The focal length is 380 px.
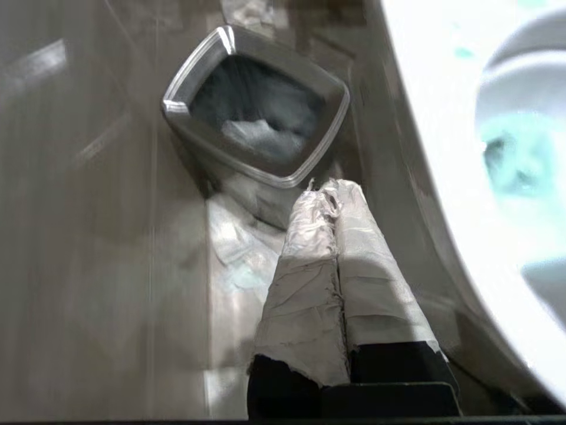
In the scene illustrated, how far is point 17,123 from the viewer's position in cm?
28.9

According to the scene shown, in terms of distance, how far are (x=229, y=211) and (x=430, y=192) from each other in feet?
1.556

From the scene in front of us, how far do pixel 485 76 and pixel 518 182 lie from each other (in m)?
0.181

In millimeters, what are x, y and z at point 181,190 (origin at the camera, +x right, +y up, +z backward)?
(-164, 35, -631)

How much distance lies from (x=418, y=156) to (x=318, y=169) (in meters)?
0.182

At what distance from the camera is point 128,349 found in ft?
1.377

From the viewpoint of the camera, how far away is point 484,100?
1.548 feet

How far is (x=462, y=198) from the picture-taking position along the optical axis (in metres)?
0.341

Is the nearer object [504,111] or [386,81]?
[386,81]

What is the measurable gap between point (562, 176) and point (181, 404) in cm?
62.8

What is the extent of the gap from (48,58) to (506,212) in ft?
1.826

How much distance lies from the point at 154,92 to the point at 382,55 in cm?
32.4

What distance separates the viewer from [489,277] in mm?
320

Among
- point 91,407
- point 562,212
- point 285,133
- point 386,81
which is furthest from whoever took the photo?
point 285,133

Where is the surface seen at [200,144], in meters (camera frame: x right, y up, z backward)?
(-0.107, 0.088, -0.505)

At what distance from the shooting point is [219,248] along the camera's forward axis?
75.4 cm

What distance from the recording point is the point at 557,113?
50.3 centimetres

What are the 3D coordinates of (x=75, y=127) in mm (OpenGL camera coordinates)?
(-189, 77, -355)

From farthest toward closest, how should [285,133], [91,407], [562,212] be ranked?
1. [285,133]
2. [562,212]
3. [91,407]

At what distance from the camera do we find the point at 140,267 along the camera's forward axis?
1.495 ft

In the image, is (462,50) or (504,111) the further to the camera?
(504,111)

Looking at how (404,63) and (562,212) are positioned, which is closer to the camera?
(404,63)

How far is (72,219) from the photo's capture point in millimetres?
327
